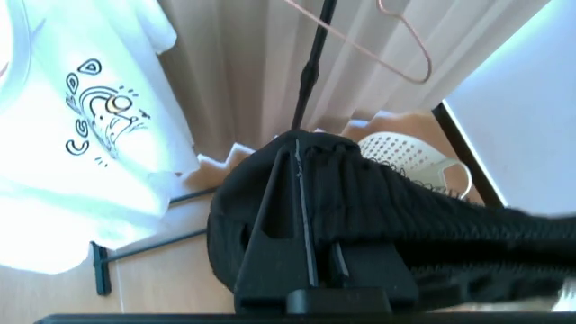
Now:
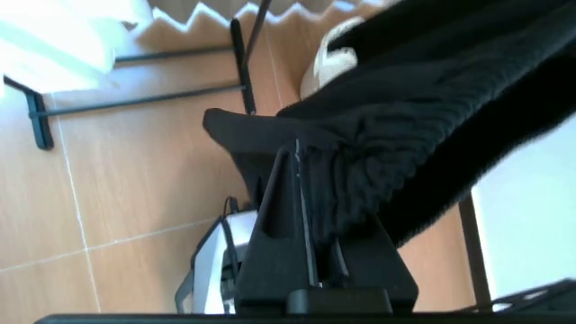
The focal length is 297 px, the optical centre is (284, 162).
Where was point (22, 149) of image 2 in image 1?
[84, 298]
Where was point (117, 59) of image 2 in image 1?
[171, 201]
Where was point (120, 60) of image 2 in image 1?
[173, 201]
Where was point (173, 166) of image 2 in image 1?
[220, 297]
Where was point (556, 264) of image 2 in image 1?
out of view
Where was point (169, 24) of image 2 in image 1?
[211, 165]
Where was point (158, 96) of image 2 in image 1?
[204, 229]
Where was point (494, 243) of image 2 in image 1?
out of view
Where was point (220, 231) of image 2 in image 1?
out of view
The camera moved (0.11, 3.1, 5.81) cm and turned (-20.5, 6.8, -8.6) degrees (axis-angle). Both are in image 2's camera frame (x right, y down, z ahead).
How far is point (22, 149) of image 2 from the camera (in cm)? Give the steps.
Match in image 1: (84, 298)
Lens distortion: small
With the camera's turn undone = (84, 298) rotated by (20.5, -6.8, 8.6) degrees = (36, 157)
Shift in x = 36 - 22 = 14 px
Pixels from centre = 36 - 284 = -248 px
Depth = (focal length × move right - pixels from centre × move ahead) / shift = (297 × 0.11 - (-248) × 5.81) / 14 = (32.67 - (-1440.88)) / 14 = 1473.55 / 14 = 105.3 cm
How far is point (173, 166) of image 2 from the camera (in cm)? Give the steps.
Match in image 1: (220, 297)
Lens distortion: small
With the camera's turn undone = (220, 297) rotated by (20.5, -6.8, 8.6) degrees = (178, 172)
Shift in y = 172 - 166 = 6 px, too small to triangulate
Depth ≈ 116.5 cm
